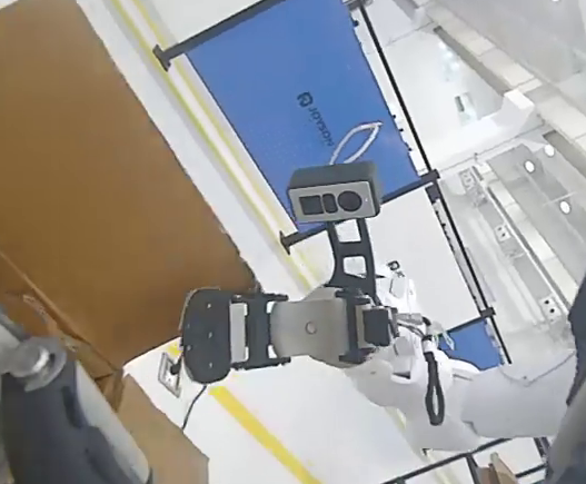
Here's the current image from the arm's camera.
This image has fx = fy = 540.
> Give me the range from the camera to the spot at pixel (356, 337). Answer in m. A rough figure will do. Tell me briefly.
The distance between the lens and the spot at pixel (356, 337) is 0.3 m.
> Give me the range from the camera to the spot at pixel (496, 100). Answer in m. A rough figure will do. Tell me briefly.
The distance between the lens and the spot at pixel (496, 100) is 6.8 m.
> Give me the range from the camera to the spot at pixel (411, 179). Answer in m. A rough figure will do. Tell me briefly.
The distance between the lens and the spot at pixel (411, 179) is 3.4 m.
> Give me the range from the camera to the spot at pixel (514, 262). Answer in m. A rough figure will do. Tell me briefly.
The distance between the lens and the spot at pixel (514, 262) is 6.0 m.
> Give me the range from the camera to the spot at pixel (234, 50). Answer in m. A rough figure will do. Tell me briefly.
The distance between the lens and the spot at pixel (234, 50) is 2.9 m.
